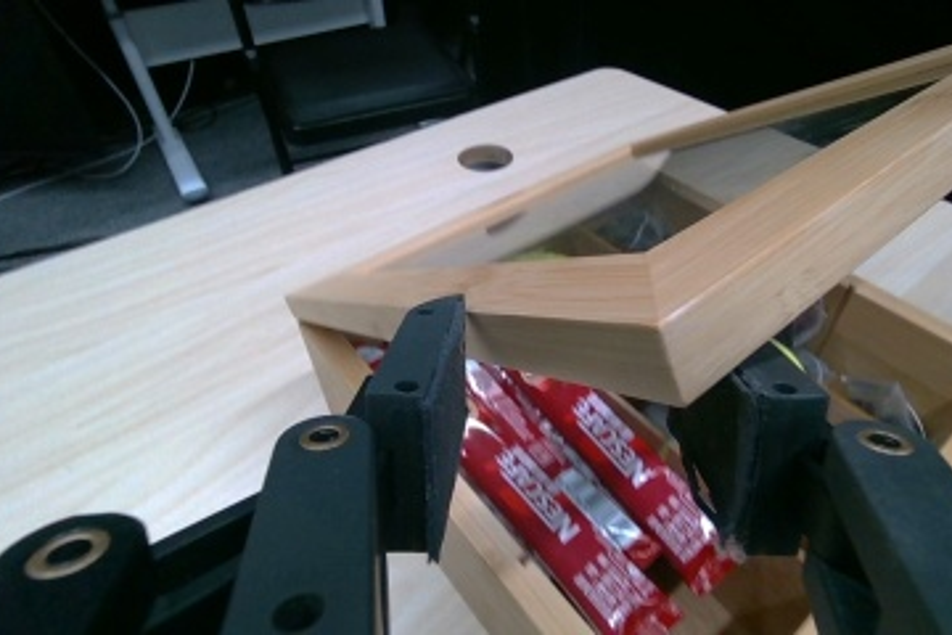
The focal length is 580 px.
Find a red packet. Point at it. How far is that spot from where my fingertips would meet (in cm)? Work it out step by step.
Where the fingertips would meet: pixel (572, 355), depth ≈ 11.4 cm
Red packet: pixel (612, 591), depth ≈ 18.2 cm
Forward = object depth - fingertip depth = 18.2 - 11.4 = 6.8 cm
Right of the fingertips ≈ 1.9 cm
Down from the fingertips ≈ 8.0 cm
Distance = √(forward² + right² + down²) = √(6.8² + 1.9² + 8.0²) = 10.7 cm
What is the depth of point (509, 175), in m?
0.50
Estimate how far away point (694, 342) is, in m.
0.07
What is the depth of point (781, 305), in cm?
8.3
